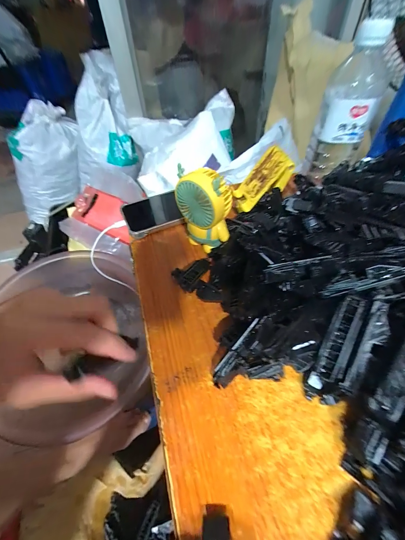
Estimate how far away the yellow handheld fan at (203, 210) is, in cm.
30.7
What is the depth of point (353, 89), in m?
0.281
